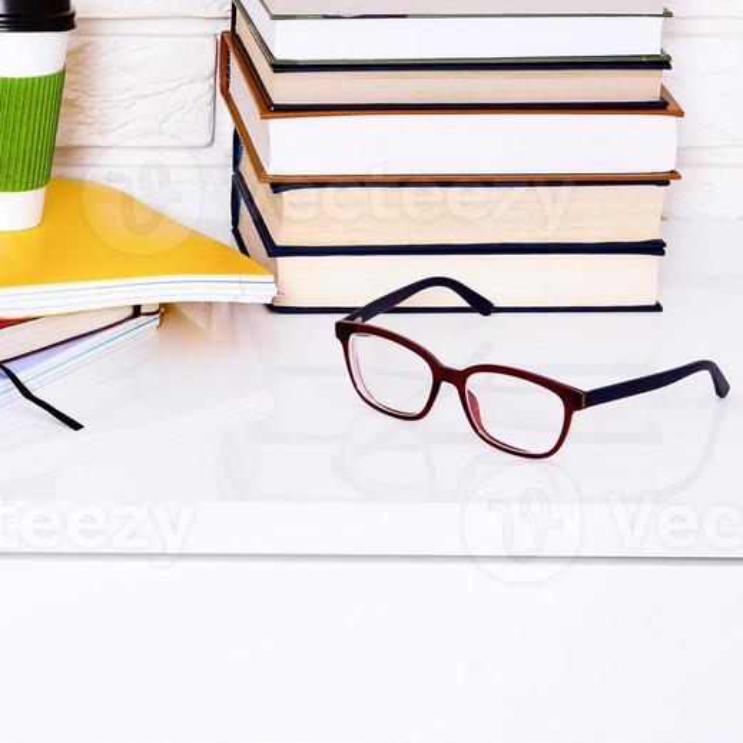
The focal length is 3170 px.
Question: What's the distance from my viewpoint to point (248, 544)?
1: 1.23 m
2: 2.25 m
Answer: 1

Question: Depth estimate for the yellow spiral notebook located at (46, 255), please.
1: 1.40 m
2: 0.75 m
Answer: 1

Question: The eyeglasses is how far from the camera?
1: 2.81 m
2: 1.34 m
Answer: 2

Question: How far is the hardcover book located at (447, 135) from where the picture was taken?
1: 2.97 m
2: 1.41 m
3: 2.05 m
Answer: 2

